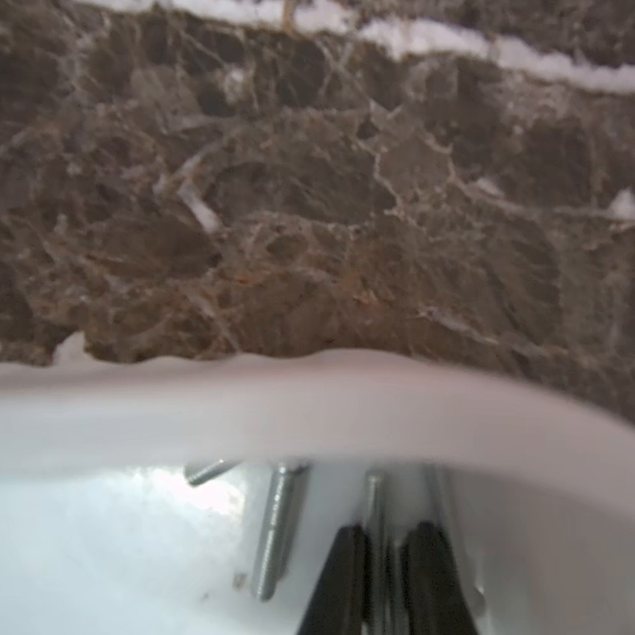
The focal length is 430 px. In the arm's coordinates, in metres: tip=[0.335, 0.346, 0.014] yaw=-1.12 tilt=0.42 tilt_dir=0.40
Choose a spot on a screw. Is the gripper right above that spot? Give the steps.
Screw: at (277, 520)
Where the gripper would land: (381, 550)
Gap right in the image ≈ -0.023 m
Gap up in the image ≈ 0.007 m
Image right, in the arm's axes = (cos(yaw), sin(yaw)) = (cos(-1.12), sin(-1.12)) = (0.436, -0.900)
Image up, in the arm's axes = (-sin(yaw), cos(yaw)) = (0.900, 0.436)
Move = gap right · image right + gap up · image up = -0.023 · (0.436, -0.900) + 0.007 · (0.900, 0.436) = (-0.004, 0.024) m
New position = tip + move = (0.335, 0.346) + (-0.004, 0.024) = (0.331, 0.370) m
Distance to move = √((-0.004)² + 0.024²) = 0.024 m
Lined up (within 0.02 m)? 0.024 ≥ 0.02, so no
